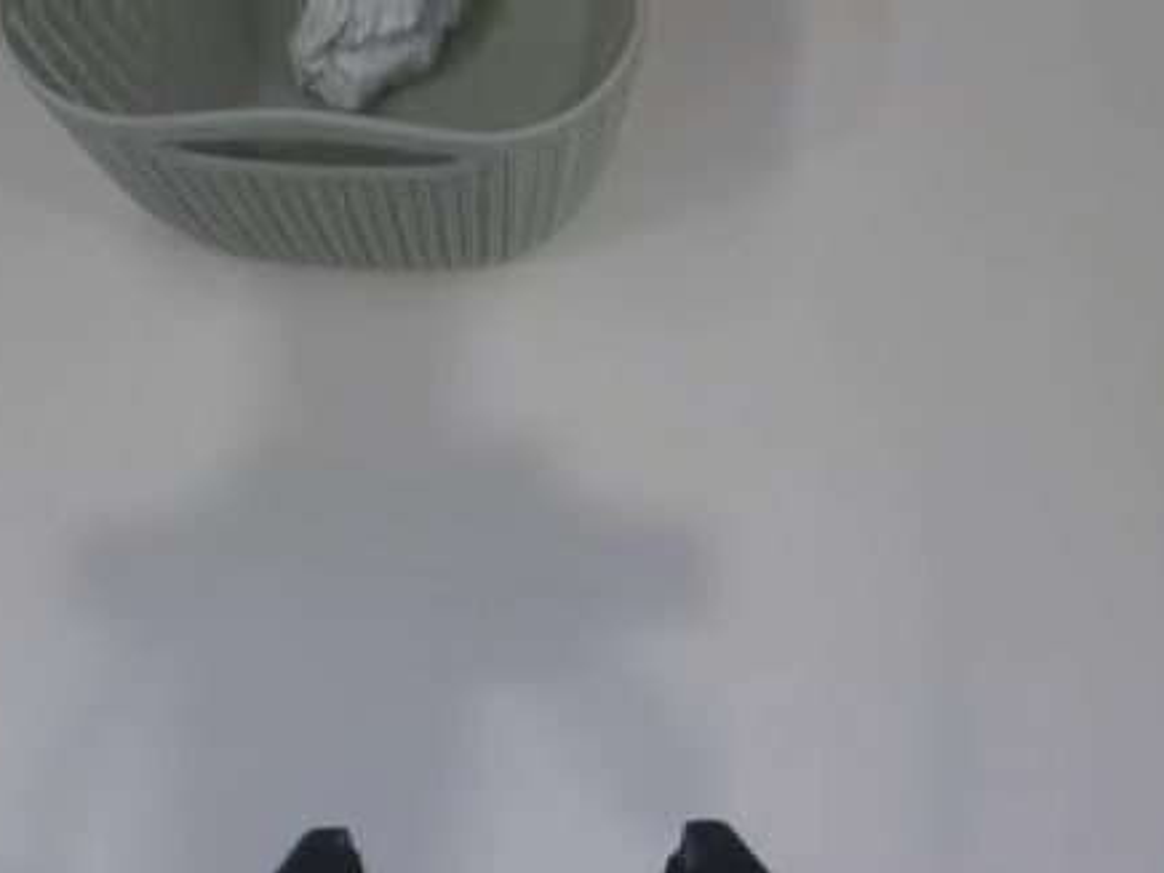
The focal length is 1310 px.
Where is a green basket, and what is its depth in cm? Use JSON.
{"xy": [332, 188], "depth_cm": 30.7}
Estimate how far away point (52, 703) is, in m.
0.355
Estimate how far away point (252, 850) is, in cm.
34.6
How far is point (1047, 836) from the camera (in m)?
0.342
